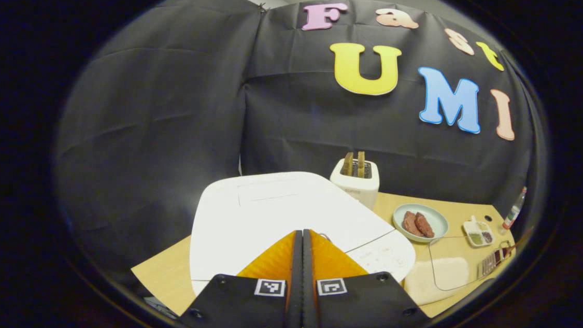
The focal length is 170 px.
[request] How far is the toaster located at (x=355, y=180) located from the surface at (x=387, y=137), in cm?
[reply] approximately 44.5 cm
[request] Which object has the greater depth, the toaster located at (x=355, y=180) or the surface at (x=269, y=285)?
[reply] the toaster located at (x=355, y=180)
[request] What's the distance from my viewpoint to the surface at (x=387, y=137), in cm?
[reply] approximately 64.0 cm
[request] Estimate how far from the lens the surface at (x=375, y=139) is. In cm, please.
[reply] approximately 66.7 cm
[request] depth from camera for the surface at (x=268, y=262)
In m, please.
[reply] approximately 0.093 m
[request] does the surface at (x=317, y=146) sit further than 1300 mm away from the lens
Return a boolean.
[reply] false
